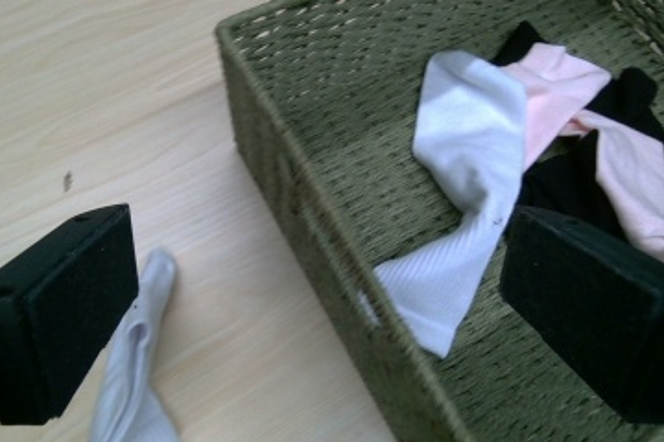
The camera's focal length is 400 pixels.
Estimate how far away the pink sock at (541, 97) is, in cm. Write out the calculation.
Actual span ≈ 6.4 cm
Edges: (507, 66), (567, 121)
Span in the image = √((567 − 507)² + (121 − 66)²) = 81 px
Depth = focal length × actual span / span in the image = 400 × 6.4 / 81 = 31.6 cm
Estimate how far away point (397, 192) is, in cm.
30.5
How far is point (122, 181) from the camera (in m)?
0.30
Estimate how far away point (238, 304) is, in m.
0.28
